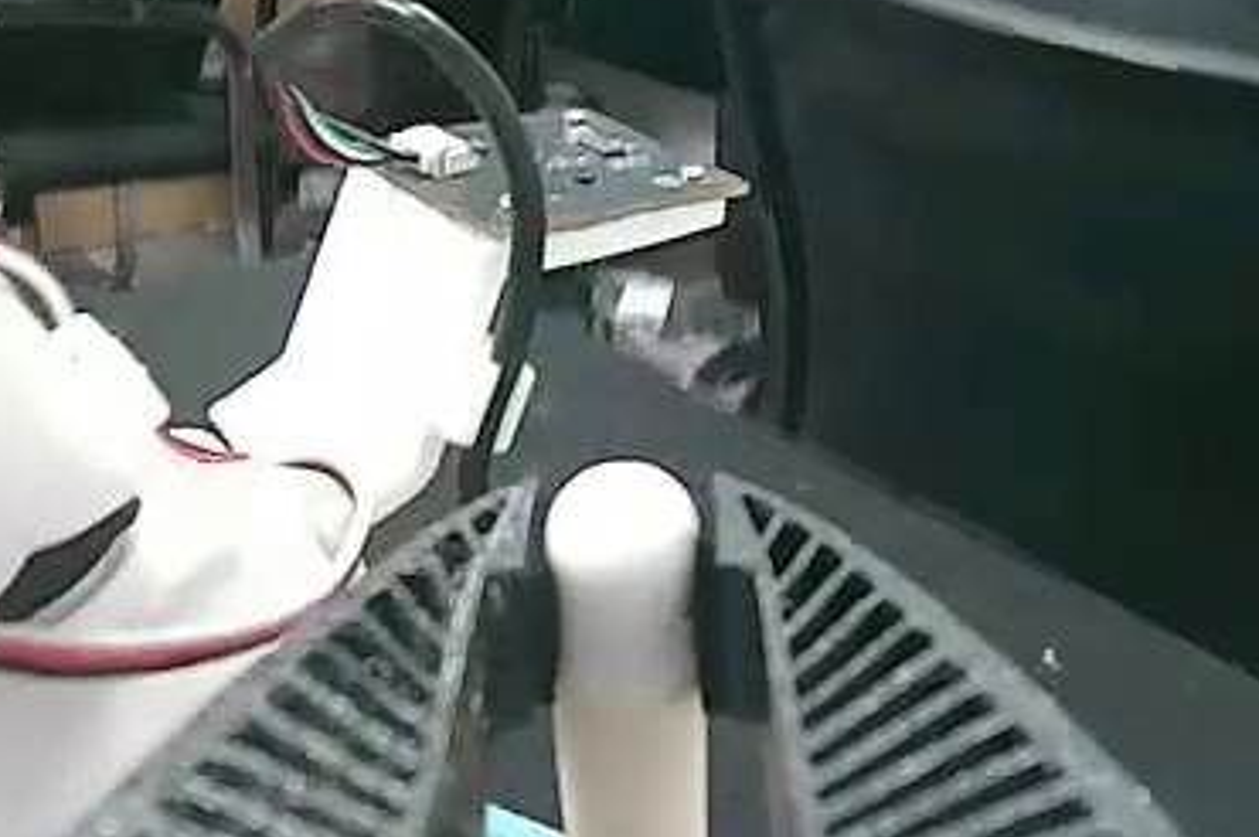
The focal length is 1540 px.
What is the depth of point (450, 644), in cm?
10.2
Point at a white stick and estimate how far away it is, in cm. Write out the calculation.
Position in the image: (627, 750)
Edge pixels: (560, 777), (706, 772)
Span in pixels = √((706 - 560)² + (777 - 772)²) = 146 px
Real span ≈ 1.2 cm
Depth = focal length × real span / span in pixels = 1540 × 1.2 / 146 = 12.7 cm
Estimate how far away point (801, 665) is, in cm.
10.1
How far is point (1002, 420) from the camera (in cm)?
75.7
